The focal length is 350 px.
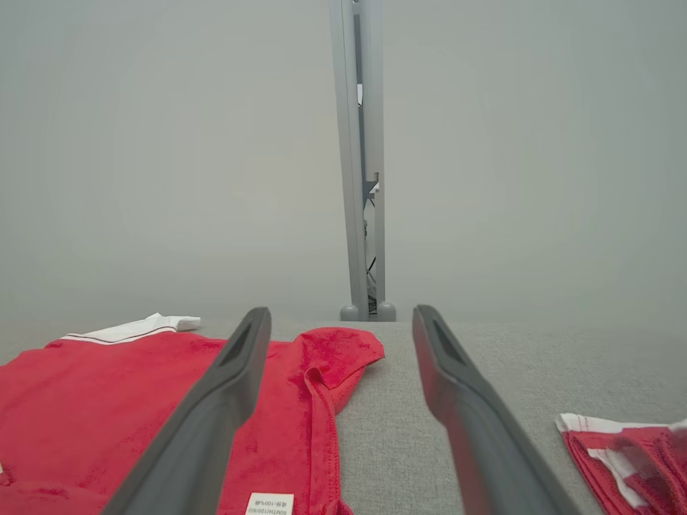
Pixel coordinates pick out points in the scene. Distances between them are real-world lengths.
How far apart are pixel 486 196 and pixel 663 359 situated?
0.373 meters

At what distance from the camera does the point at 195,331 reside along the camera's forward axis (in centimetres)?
43.0

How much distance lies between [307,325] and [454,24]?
0.506m

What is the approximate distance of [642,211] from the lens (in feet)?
1.970

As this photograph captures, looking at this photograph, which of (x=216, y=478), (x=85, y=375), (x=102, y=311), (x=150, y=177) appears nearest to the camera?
(x=216, y=478)

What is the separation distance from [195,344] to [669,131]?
75.5 cm

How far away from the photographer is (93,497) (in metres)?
0.198

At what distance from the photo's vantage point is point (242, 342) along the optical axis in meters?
0.092

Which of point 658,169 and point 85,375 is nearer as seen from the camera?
point 85,375

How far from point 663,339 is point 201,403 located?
46.4 centimetres

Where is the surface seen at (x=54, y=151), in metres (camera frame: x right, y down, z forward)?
(-0.571, -0.208, 0.684)

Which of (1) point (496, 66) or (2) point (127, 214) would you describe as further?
(2) point (127, 214)

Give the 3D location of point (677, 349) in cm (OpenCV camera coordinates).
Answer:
(33.1, 9.1, 33.8)

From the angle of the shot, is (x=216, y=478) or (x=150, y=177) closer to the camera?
(x=216, y=478)

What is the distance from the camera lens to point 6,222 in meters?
0.742

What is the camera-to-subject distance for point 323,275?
712 mm

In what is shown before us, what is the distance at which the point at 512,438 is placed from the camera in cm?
6.5

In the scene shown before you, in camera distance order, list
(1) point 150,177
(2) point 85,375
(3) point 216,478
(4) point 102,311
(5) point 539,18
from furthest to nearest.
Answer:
(4) point 102,311
(1) point 150,177
(5) point 539,18
(2) point 85,375
(3) point 216,478

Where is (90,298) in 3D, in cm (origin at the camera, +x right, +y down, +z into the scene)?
(-58.2, 9.4, 78.3)

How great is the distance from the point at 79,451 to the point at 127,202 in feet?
1.902

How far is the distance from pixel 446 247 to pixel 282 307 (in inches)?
14.01

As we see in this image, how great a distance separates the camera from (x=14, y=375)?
335mm

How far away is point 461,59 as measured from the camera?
0.574 m
